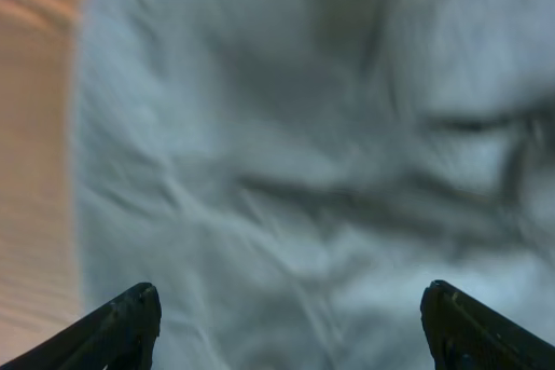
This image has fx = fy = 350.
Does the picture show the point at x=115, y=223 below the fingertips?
no

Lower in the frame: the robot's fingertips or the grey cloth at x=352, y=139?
the robot's fingertips

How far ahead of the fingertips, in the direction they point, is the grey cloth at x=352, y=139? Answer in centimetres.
14.3 cm

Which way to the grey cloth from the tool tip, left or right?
right

